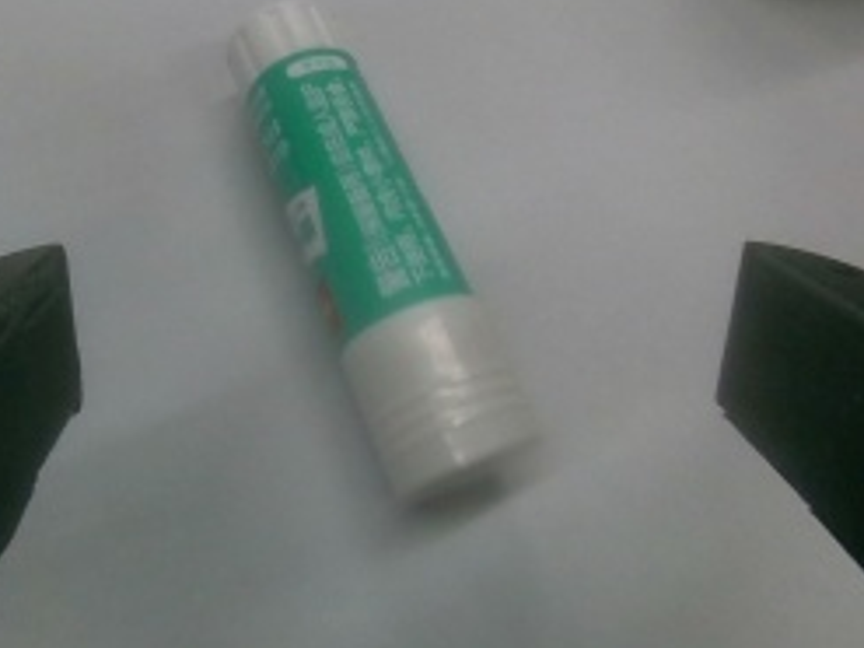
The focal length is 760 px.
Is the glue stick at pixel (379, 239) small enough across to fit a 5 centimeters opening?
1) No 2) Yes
2)
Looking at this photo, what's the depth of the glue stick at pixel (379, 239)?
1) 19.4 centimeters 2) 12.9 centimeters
2)
